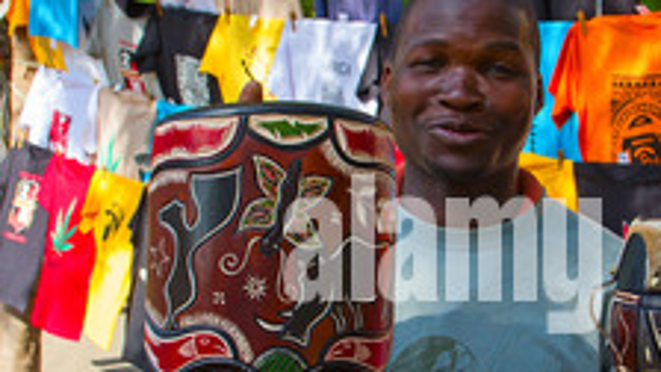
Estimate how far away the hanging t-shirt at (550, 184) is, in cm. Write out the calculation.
Edge pixels: (523, 154), (577, 210)
Actual span ≈ 27.5 cm
Span in pixels = √((577 - 523)² + (210 - 154)²) = 78 px
Focal length ≈ 1190 px
Distance = focal length · actual span / span in pixels = 1190 · 27.5 / 78 = 419.6 cm
